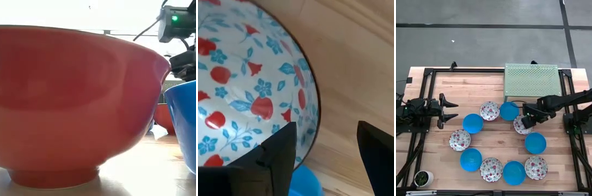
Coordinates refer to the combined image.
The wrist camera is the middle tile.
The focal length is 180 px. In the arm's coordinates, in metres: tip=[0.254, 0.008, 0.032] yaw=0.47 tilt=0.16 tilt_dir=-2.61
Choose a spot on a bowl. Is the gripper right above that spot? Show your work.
Bowl: at (216, 82)
Spot straight below the gripper: (332, 100)
Gap right in the image: about -0.089 m
Gap up in the image: about 0.019 m
Image right, in the arm's axes = (cos(yaw), sin(yaw)) = (cos(0.47), sin(0.47)) = (0.892, 0.453)
Image up, in the arm's axes = (-sin(yaw), cos(yaw)) = (-0.453, 0.892)
Move = gap right * image right + gap up * image up = -0.089 * (0.892, 0.453) + 0.019 * (-0.453, 0.892) = (-0.088, -0.023) m
New position = tip + move = (0.254, 0.008) + (-0.088, -0.023) = (0.166, -0.015) m
Distance to move = sqrt((-0.088)^2 + (-0.023)^2) = 0.091 m
Lined up (within 0.02 m)? 0.091 >= 0.02, so no
